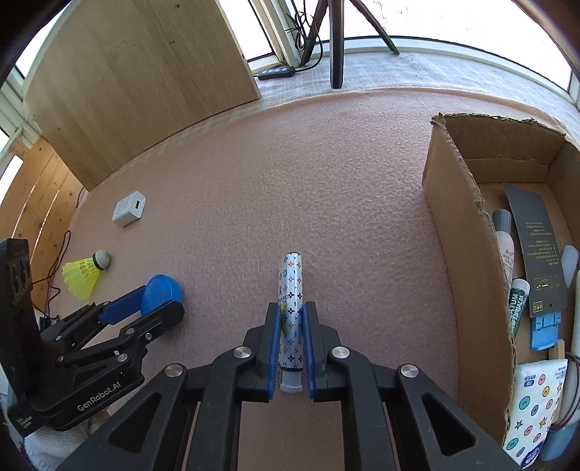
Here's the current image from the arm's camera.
(1) Given 9.2 centimeters, is point (403, 106) nearer the camera than that? Reply YES or NO.
Solution: NO
(2) What's the distance from my viewpoint to point (226, 375)?
Solution: ~6.2 centimeters
(3) Of point (411, 208) and point (431, 92), which sits deeper in the scene?
Solution: point (431, 92)
